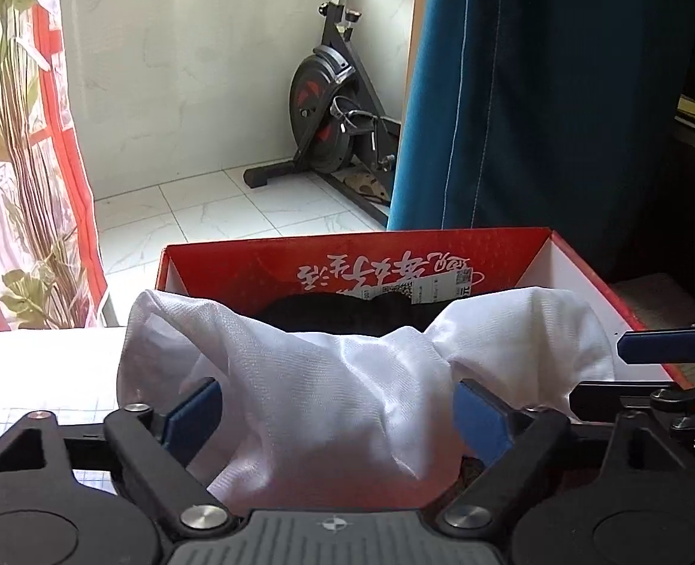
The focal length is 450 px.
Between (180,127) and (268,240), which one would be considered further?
(180,127)

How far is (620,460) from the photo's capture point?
2.79 inches

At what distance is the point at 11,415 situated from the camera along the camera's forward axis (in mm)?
296

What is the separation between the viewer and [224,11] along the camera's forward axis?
5.016 ft

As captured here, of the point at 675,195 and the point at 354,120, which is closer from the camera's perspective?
the point at 675,195

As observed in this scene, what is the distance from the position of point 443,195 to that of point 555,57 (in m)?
0.18

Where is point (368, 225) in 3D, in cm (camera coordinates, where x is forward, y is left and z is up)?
(158.6, -7.5, 20.1)

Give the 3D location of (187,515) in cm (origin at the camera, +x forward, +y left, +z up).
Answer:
(6.0, 2.5, -3.6)

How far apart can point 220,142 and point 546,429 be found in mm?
1960

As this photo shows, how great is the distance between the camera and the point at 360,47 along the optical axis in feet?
4.77

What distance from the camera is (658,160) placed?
15.72 inches

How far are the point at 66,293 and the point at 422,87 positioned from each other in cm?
65.8

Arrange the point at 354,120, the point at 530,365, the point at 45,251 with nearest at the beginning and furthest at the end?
the point at 530,365, the point at 45,251, the point at 354,120

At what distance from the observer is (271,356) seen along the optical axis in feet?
0.51

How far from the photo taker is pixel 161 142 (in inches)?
66.88

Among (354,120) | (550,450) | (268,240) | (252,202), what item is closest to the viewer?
(550,450)

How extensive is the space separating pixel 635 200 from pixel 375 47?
128.0 centimetres

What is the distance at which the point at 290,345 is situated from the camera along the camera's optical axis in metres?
0.17

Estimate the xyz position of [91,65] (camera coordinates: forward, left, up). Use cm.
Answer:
(135.7, 96.9, 82.8)

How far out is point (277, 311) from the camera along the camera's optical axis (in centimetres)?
30.1

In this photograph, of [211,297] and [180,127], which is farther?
[180,127]

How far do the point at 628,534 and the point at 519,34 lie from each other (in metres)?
0.39

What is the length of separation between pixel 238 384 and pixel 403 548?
10.6 cm
